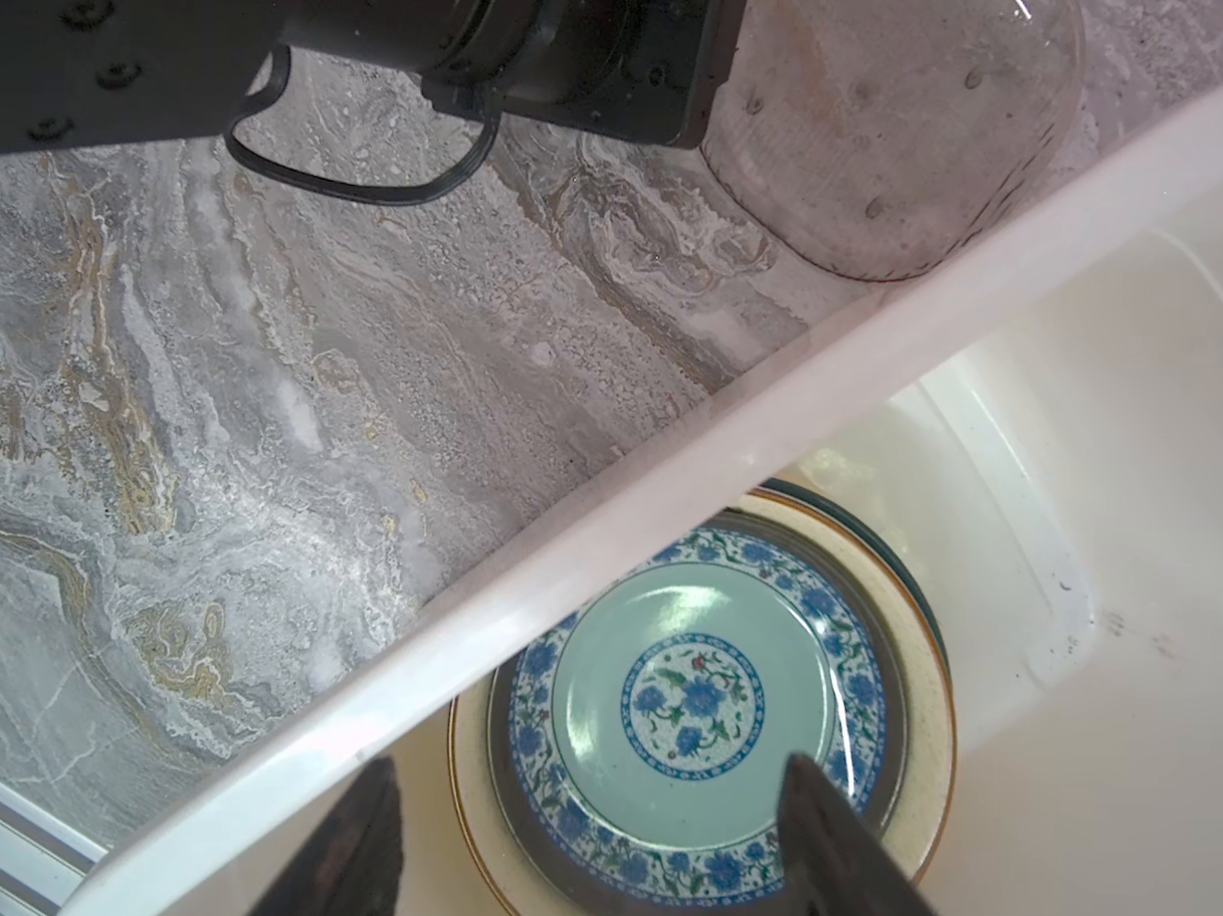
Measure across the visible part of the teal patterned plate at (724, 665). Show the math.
True span ~ 15.0 cm
Edges: (539, 867), (881, 623)
Span in pixels = sqrt((881 - 539)**2 + (867 - 623)**2) = 420 px
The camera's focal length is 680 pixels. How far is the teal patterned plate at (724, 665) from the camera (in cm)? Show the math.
Depth = focal length * true span / span in pixels = 680 * 15.0 / 420 = 24.3 cm
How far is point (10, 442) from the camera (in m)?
0.314
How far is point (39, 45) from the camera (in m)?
0.087
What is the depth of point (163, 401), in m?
0.310
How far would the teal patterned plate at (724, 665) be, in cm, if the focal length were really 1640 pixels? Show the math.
Depth = focal length * true span / span in pixels = 1640 * 15.0 / 420 = 58.6 cm
